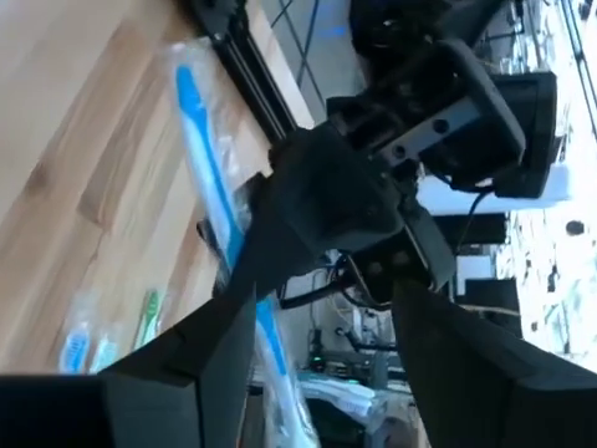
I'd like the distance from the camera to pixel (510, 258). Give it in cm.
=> about 442.2 centimeters
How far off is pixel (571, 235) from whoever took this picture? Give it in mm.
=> about 4086 millimeters
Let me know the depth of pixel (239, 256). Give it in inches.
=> about 5.9 inches
